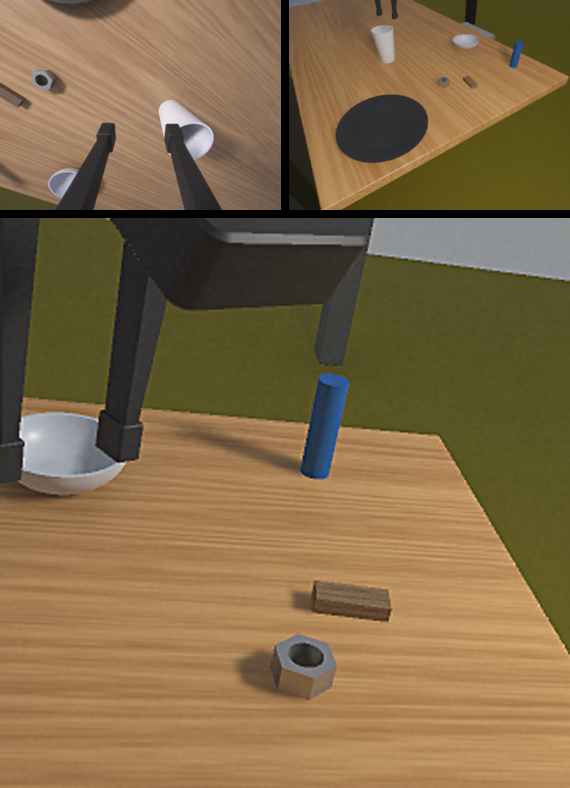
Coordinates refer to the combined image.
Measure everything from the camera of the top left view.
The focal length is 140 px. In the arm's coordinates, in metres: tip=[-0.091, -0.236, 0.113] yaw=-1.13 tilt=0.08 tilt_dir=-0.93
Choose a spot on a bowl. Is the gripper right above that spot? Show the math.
Bowl: pixel (62, 180)
Where the gripper would land: (133, 78)
Error right in the image ≈ -0.185 m
Error up in the image ≈ -0.258 m
Image right, in the arm's axes = (cos(yaw), sin(yaw)) = (cos(-1.13), sin(-1.13)) = (0.427, -0.904)
Image up, in the arm's axes = (-sin(yaw), cos(yaw)) = (0.904, 0.427)
Move = error right * image right + error up * image up = -0.185 * (0.427, -0.904) + (-0.258) * (0.904, 0.427) = (-0.312, 0.057) m
New position = tip + move = (-0.091, -0.236) + (-0.312, 0.057) = (-0.403, -0.179) m
Distance to move = sqrt((-0.312)^2 + 0.057^2) = 0.317 m
Lined up (within 0.02 m)? 0.317 >= 0.02, so no
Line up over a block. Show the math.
Block: pixel (11, 96)
Where the gripper would land: (133, 78)
Error right in the image ≈ -0.224 m
Error up in the image ≈ -0.028 m
Image right, in the arm's axes = (cos(yaw), sin(yaw)) = (cos(-1.13), sin(-1.13)) = (0.427, -0.904)
Image up, in the arm's axes = (-sin(yaw), cos(yaw)) = (0.904, 0.427)
Move = error right * image right + error up * image up = -0.224 * (0.427, -0.904) + (-0.028) * (0.904, 0.427) = (-0.121, 0.191) m
New position = tip + move = (-0.091, -0.236) + (-0.121, 0.191) = (-0.212, -0.045) m
Distance to move = sqrt((-0.121)^2 + 0.191^2) = 0.226 m
Lined up before the move (within 0.02 m)? 0.226 >= 0.02, so no
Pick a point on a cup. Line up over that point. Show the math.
Cup: pixel (192, 132)
Where the gripper would land: (133, 78)
Error right in the image ≈ 0.102 m
Error up in the image ≈ -0.084 m
Image right, in the arm's axes = (cos(yaw), sin(yaw)) = (cos(-1.13), sin(-1.13)) = (0.427, -0.904)
Image up, in the arm's axes = (-sin(yaw), cos(yaw)) = (0.904, 0.427)
Move = error right * image right + error up * image up = 0.102 * (0.427, -0.904) + (-0.084) * (0.904, 0.427) = (-0.032, -0.128) m
New position = tip + move = (-0.091, -0.236) + (-0.032, -0.128) = (-0.123, -0.364) m
Distance to move = sqrt((-0.032)^2 + (-0.128)^2) = 0.132 m
Lined up before the move (within 0.02 m)? 0.132 >= 0.02, so no
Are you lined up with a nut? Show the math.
Nut: pixel (40, 82)
Where the gripper would land: (133, 78)
Error right in the image ≈ -0.169 m
Error up in the image ≈ -0.003 m
Image right, in the arm's axes = (cos(yaw), sin(yaw)) = (cos(-1.13), sin(-1.13)) = (0.427, -0.904)
Image up, in the arm's axes = (-sin(yaw), cos(yaw)) = (0.904, 0.427)
Move = error right * image right + error up * image up = -0.169 * (0.427, -0.904) + (-0.003) * (0.904, 0.427) = (-0.075, 0.151) m
New position = tip + move = (-0.091, -0.236) + (-0.075, 0.151) = (-0.166, -0.085) m
Distance to move = sqrt((-0.075)^2 + 0.151^2) = 0.169 m
Lined up (within 0.02 m)? 0.169 >= 0.02, so no
